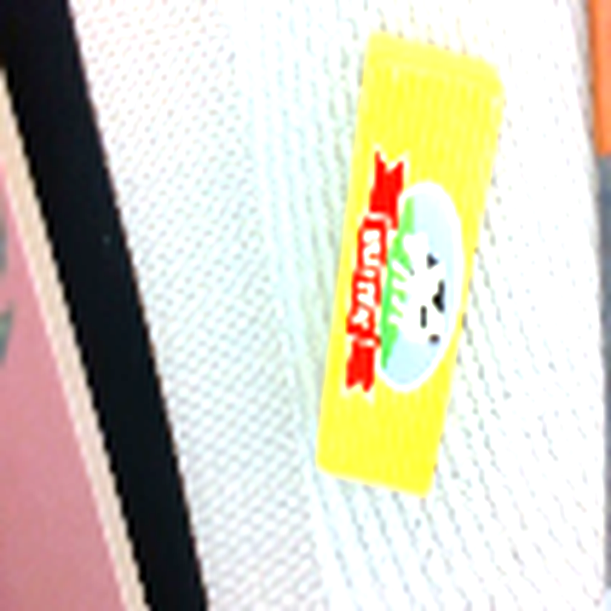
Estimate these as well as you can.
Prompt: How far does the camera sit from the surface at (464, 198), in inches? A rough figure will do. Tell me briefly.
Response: Maybe 8 inches.

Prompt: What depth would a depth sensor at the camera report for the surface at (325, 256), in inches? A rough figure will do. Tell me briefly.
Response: That's 8 inches.

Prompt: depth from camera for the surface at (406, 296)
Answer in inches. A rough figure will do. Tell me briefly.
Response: Its depth is about 8 inches.

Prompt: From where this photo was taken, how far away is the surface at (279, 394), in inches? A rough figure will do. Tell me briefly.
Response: 9 inches.

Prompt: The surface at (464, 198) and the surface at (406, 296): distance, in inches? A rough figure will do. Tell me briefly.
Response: It's about 1 inch.

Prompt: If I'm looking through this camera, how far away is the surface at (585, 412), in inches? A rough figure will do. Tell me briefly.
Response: It's 9 inches away.

